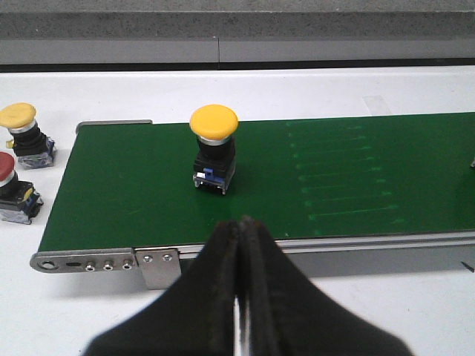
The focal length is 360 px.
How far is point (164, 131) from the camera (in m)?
0.386
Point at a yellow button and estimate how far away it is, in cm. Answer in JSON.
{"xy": [213, 122], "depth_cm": 29.3}
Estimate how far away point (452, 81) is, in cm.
57.4
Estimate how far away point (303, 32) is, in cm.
54.0
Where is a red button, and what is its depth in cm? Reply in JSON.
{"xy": [7, 161], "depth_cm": 34.4}
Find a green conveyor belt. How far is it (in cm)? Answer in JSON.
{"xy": [388, 174], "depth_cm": 35.0}
